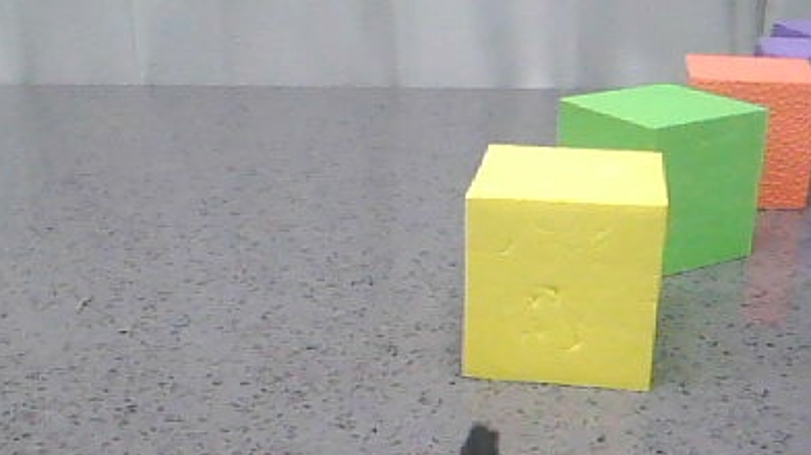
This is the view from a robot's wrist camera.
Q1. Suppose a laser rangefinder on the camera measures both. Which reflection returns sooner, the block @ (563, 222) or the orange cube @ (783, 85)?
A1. the block

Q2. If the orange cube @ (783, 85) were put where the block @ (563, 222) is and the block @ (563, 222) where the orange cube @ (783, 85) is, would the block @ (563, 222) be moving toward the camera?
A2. no

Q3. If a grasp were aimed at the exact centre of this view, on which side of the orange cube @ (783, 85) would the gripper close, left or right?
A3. left

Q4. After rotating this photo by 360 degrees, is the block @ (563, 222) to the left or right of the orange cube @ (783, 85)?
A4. left

